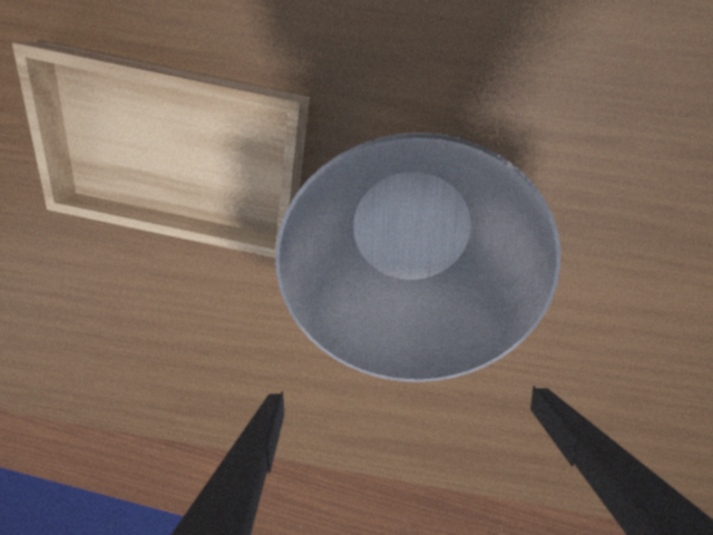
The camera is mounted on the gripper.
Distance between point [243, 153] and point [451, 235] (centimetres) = 10.1
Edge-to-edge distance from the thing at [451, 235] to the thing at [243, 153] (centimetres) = 1.5
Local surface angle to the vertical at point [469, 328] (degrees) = 25
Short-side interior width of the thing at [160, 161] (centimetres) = 6.1
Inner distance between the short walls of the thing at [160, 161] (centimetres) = 10.4
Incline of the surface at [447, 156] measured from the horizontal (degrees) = 58
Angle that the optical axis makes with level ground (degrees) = 61
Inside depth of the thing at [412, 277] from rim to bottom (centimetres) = 4.4
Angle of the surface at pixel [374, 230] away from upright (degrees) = 90
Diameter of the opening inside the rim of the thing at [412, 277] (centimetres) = 9.8
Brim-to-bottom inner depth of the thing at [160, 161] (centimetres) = 1.4
